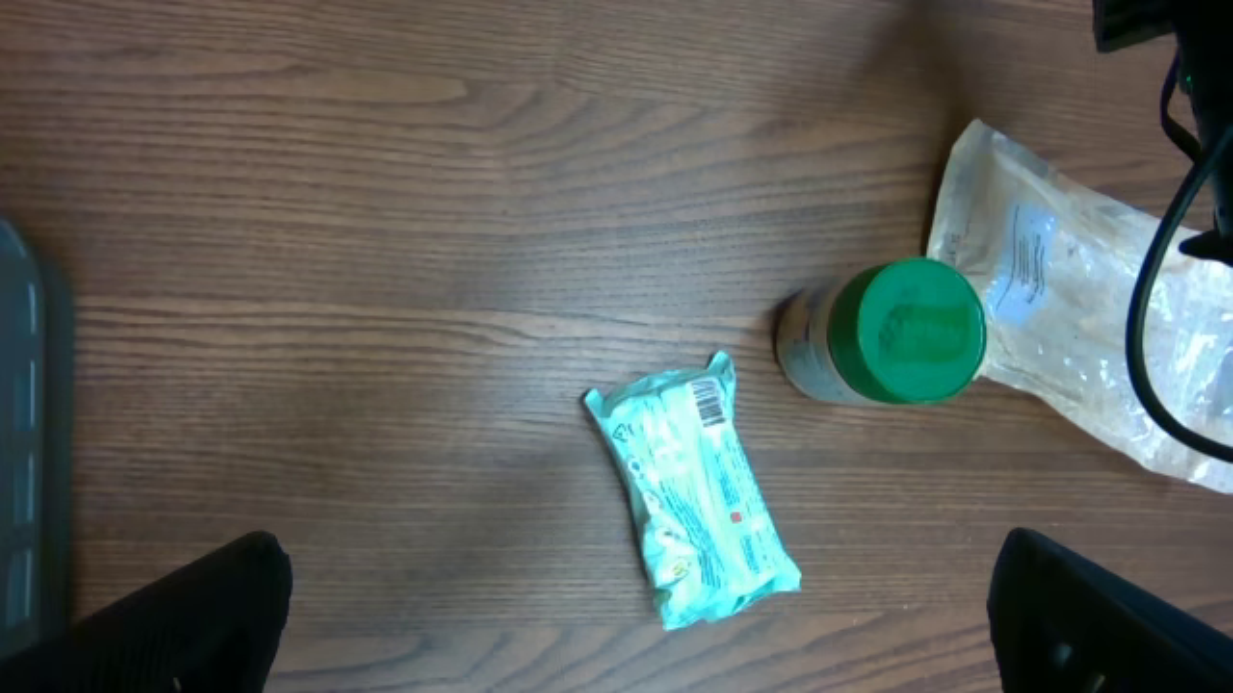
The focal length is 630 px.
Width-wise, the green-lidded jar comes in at 6 centimeters.
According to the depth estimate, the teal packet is 31 centimeters from the camera.
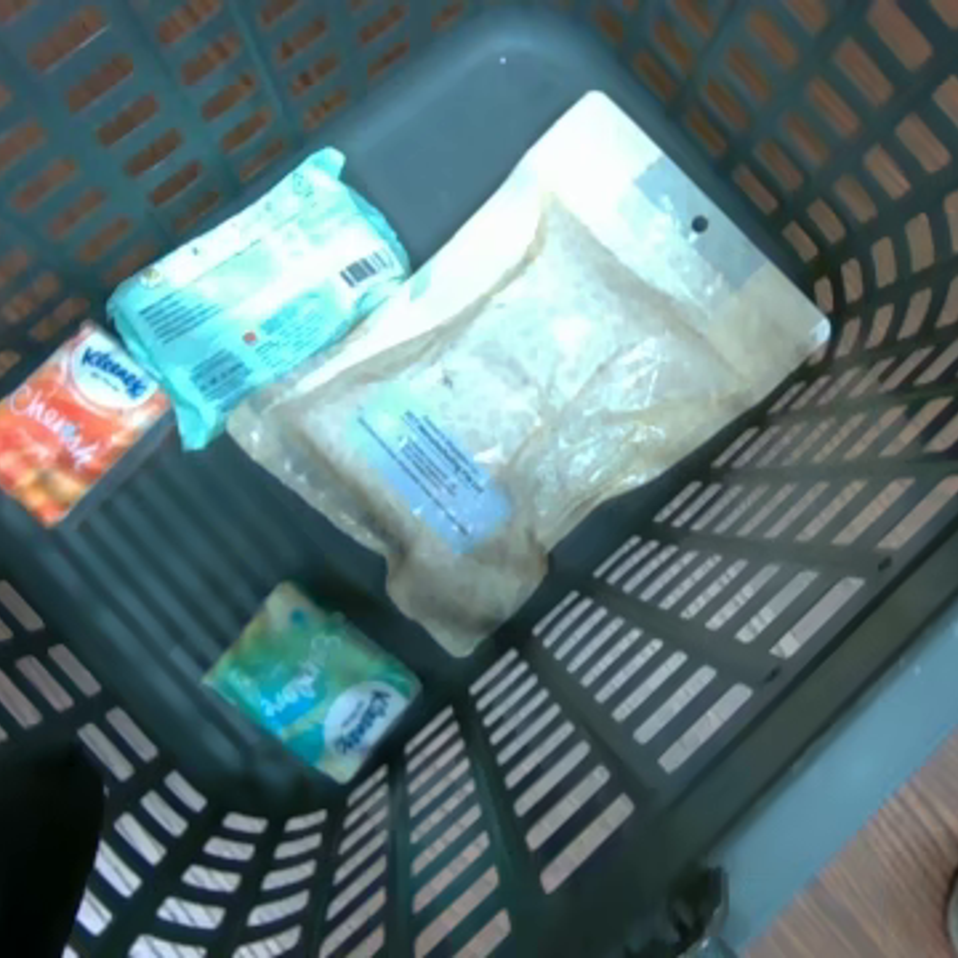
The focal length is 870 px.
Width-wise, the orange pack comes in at 5 centimeters.
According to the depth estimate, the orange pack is 35 centimeters from the camera.
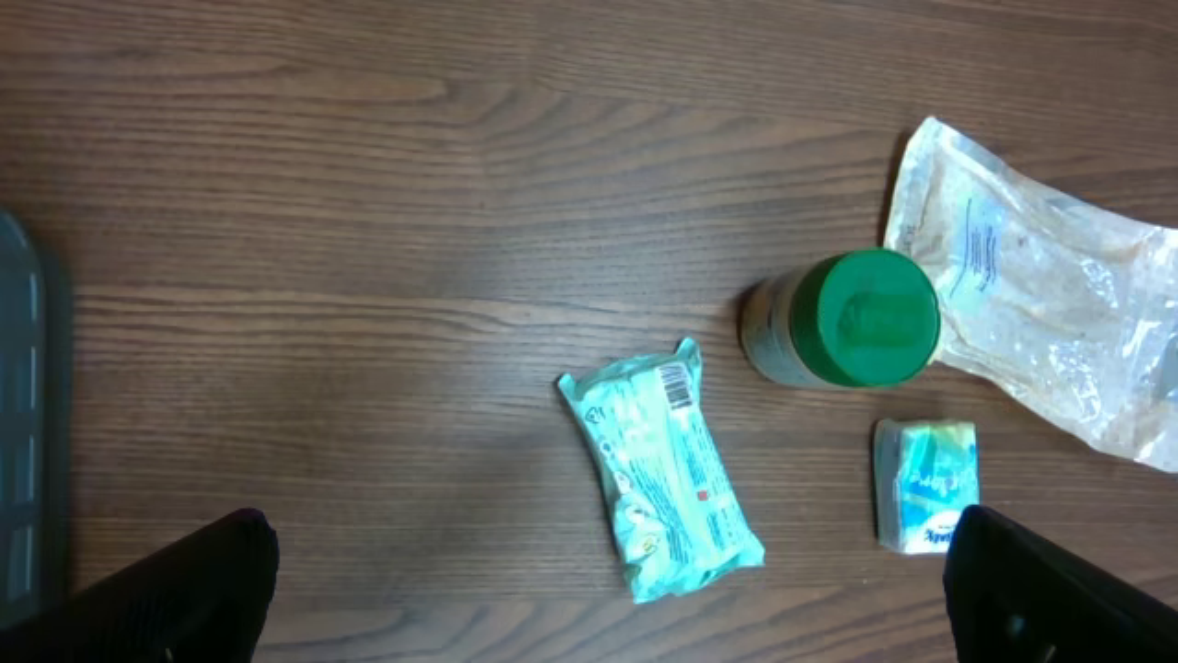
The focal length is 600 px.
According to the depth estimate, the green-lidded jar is 27 centimeters from the camera.
